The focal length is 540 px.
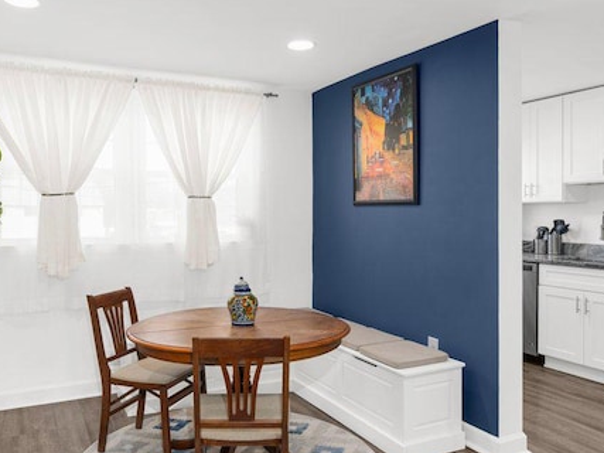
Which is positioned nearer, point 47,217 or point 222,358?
point 222,358

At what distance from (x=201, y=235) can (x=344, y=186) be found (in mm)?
1247

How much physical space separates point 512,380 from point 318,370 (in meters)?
1.34

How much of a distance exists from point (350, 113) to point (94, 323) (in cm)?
254

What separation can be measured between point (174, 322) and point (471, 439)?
1.91 m

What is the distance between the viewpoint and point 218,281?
14.4 ft

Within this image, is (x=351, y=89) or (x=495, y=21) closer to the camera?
(x=495, y=21)

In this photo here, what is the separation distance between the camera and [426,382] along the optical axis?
3.18m

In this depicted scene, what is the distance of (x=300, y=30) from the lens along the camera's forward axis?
3253 millimetres

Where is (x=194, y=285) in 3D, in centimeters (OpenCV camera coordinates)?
(-87, 47, 429)

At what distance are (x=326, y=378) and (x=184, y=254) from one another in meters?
1.45

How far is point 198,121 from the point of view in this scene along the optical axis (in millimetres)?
4243

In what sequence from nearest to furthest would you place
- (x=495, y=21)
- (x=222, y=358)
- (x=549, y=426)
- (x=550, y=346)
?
(x=222, y=358)
(x=495, y=21)
(x=549, y=426)
(x=550, y=346)

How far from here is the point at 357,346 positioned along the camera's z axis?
11.7 feet

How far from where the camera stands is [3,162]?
11.9ft

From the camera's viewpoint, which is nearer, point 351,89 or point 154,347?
point 154,347

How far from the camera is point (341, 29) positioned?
325 cm

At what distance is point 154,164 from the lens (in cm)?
417

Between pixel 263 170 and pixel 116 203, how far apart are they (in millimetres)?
1252

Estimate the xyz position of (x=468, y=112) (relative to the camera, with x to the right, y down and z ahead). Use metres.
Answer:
(1.00, -0.69, 3.31)

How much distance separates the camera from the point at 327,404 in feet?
12.5

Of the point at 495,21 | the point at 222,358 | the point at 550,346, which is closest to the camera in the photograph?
the point at 222,358

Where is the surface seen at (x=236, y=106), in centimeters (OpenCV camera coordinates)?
(-54, -99, 438)
